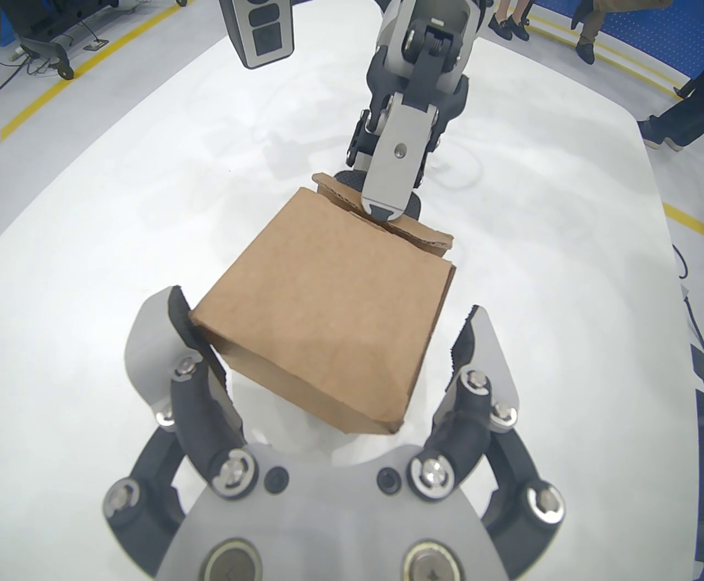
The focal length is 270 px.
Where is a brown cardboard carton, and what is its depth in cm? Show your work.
Pixel: (326, 311)
Edge pixels: (239, 256), (425, 348)
Size in pixels = sqrt((425 - 239)^2 + (348 - 256)^2) = 208 px
Physical size: about 8.4 cm
Depth = focal length * physical size / size in pixels = 270 * 8.4 / 208 = 10.9 cm
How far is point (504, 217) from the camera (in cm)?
24.5
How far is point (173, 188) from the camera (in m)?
0.216
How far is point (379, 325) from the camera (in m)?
0.104
